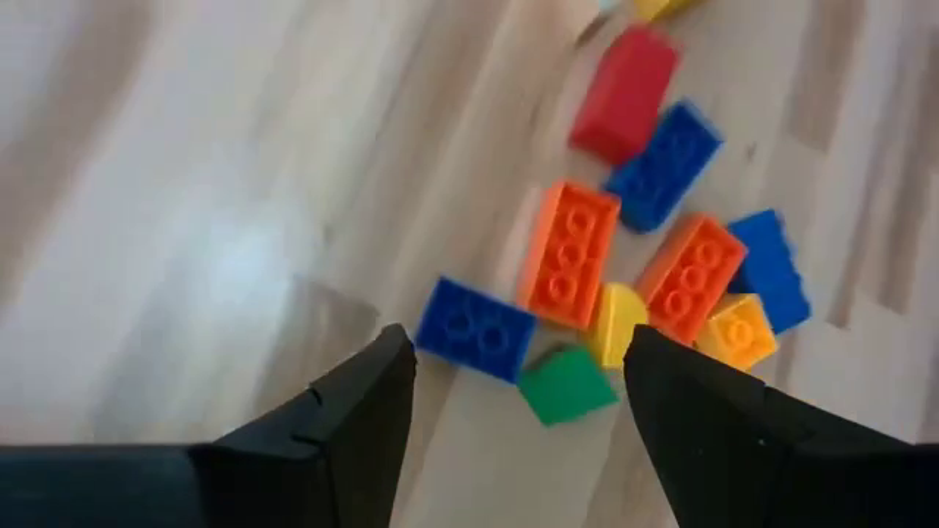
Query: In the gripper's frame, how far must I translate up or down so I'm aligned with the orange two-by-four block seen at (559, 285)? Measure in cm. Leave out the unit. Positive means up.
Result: -2.6
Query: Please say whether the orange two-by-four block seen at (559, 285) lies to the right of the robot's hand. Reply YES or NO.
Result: YES
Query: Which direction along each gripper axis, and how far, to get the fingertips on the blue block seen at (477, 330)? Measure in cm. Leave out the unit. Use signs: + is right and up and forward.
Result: -0.9, -3.9, 8.4
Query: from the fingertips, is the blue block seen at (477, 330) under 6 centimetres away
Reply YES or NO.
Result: NO
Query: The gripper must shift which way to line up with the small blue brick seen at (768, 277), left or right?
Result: right
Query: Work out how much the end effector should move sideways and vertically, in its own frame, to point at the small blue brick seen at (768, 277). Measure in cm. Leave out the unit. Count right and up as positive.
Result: 14.3, -3.4
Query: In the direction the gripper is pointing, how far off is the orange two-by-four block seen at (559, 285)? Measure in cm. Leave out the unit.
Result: 10.5
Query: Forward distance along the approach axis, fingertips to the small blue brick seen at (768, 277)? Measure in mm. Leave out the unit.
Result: 134
